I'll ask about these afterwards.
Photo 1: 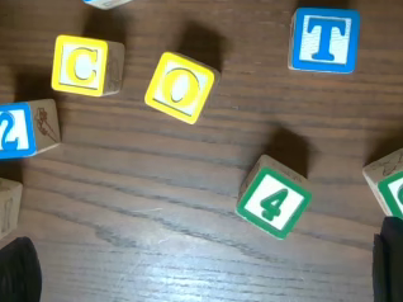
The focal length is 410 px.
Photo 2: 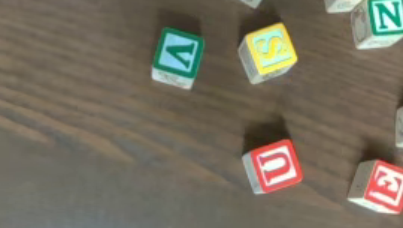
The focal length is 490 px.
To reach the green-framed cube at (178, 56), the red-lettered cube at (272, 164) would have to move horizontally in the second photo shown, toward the left.
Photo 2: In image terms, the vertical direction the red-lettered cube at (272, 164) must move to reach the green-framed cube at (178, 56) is up.
